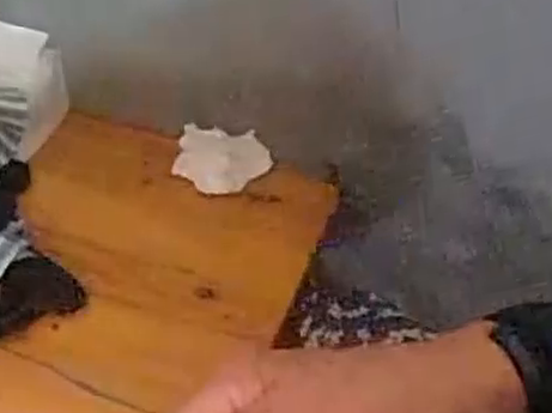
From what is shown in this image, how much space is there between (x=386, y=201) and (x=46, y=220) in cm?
28.0

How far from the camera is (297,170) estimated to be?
2.427 feet

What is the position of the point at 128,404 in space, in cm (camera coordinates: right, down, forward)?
(-10.4, 14.0, 59.9)

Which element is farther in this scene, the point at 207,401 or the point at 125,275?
the point at 125,275

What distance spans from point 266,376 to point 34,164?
48.2cm

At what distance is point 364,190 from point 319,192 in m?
0.040

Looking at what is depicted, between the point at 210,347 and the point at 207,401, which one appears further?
the point at 210,347

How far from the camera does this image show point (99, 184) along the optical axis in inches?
28.75

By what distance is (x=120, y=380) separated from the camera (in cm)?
60.9

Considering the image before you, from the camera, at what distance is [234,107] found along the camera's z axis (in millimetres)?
772

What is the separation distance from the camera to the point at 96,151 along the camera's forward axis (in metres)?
0.769

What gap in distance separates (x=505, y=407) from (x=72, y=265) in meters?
0.421

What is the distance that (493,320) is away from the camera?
35.0 centimetres

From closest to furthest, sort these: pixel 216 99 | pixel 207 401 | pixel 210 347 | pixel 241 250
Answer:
pixel 207 401 < pixel 210 347 < pixel 241 250 < pixel 216 99

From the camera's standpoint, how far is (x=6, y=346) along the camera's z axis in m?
0.615

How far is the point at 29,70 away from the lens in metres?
0.713

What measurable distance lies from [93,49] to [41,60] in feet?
0.151

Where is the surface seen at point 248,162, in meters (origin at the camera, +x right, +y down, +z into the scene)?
(-0.024, -0.037, 0.726)

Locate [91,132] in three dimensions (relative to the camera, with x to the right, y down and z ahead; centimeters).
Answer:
(-17.1, -6.9, 79.0)

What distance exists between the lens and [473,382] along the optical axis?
0.327 metres

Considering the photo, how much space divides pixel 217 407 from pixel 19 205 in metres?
0.435

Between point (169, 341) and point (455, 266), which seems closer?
point (169, 341)

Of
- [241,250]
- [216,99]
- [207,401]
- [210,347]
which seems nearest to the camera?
[207,401]
